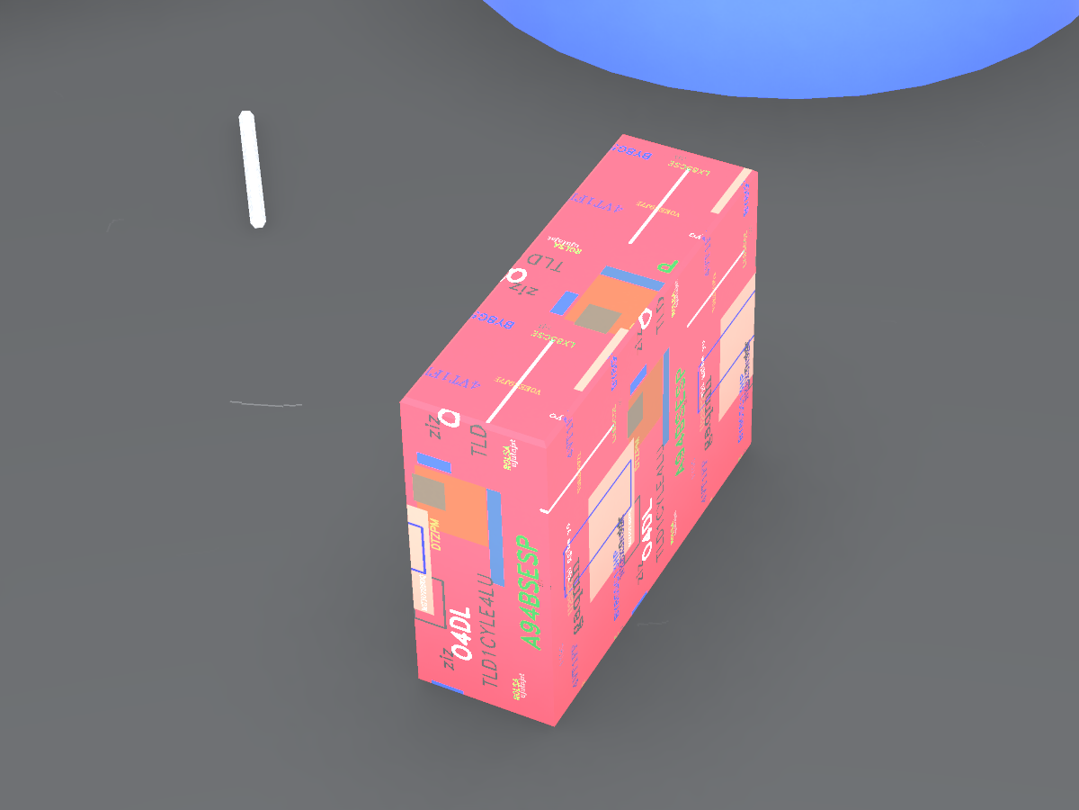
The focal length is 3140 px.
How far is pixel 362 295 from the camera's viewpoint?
0.644m

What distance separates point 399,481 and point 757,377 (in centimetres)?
7.6

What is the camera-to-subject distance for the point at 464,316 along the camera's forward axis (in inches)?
25.13

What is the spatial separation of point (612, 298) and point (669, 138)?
0.507ft

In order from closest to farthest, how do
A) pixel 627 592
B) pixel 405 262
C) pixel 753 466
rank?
pixel 627 592
pixel 753 466
pixel 405 262

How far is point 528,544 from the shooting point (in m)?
0.523

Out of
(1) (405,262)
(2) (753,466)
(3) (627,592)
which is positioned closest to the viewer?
(3) (627,592)

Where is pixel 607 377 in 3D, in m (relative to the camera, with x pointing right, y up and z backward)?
(0.011, 0.005, -0.523)

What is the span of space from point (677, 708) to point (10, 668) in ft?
0.394

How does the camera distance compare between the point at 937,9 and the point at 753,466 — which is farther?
the point at 937,9

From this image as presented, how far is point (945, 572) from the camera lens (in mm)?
578

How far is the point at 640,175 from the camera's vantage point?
56.2 cm

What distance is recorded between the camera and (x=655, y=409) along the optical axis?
0.550m

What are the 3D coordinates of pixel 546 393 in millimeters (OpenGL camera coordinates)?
(1, 2, -517)

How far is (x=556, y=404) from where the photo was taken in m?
0.514

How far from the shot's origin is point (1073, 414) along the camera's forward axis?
0.611 m

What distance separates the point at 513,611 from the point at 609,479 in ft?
0.092

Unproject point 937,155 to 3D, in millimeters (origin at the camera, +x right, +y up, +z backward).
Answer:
(86, 54, -677)

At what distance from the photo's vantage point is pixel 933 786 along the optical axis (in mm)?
537

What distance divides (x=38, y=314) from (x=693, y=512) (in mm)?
148

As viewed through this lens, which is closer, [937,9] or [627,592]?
[627,592]

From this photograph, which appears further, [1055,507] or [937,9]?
[937,9]
